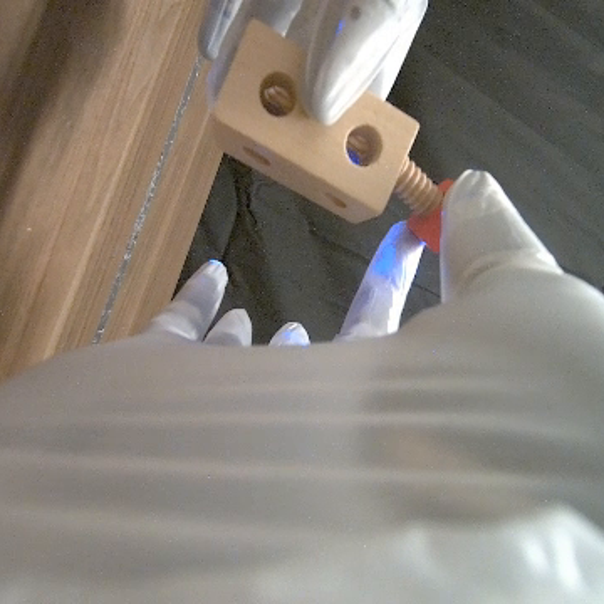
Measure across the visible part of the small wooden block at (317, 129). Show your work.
Physical span ~ 5.9 cm
Edge pixels: (226, 78), (397, 174)
Apparent span = sqrt((397 - 226)**2 + (174 - 78)**2) = 196 px
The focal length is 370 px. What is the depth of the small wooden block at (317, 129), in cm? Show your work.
Depth = focal length * physical span / apparent span = 370 * 5.9 / 196 = 11.1 cm
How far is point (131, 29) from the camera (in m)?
0.216
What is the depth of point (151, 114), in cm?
28.1
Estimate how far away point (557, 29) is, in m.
0.776
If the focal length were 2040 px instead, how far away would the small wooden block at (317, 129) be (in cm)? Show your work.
Depth = focal length * physical span / apparent span = 2040 * 5.9 / 196 = 61.4 cm
